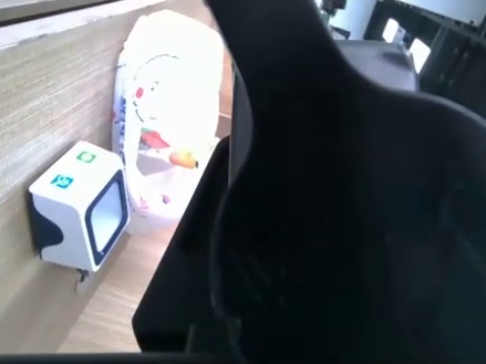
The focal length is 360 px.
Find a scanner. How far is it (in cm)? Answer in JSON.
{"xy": [81, 220], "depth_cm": 36.3}
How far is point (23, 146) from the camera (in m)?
0.318
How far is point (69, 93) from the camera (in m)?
0.364
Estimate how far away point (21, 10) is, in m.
0.388
